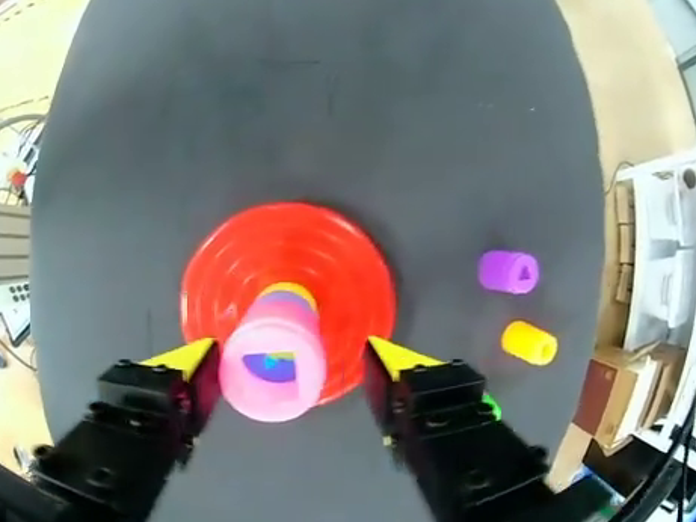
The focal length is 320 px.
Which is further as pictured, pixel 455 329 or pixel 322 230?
pixel 455 329

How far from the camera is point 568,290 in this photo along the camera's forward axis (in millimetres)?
279

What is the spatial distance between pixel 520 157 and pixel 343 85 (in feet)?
0.60

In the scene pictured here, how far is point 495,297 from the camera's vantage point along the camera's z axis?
27.4 cm

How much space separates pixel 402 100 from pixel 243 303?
8.65 inches

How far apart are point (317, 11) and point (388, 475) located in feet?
1.58

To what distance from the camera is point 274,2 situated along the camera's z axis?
23.9 cm

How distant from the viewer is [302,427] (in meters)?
0.27

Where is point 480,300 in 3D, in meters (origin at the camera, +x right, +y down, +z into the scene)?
(0.122, 0.038, 0.274)

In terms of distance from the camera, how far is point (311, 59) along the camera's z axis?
0.25 m

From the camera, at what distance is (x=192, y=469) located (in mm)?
271

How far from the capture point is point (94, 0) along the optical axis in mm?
213

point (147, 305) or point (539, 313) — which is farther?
point (539, 313)

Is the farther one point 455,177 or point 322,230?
point 455,177

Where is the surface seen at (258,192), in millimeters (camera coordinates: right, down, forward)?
(-74, -57, 254)

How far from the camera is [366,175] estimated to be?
259 millimetres

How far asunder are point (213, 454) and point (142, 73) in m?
0.41

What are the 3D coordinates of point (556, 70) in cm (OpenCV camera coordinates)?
(25.4, -20.7, 26.2)

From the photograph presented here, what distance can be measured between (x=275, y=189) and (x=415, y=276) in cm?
13.9

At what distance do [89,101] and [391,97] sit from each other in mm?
323

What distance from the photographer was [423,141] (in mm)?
260
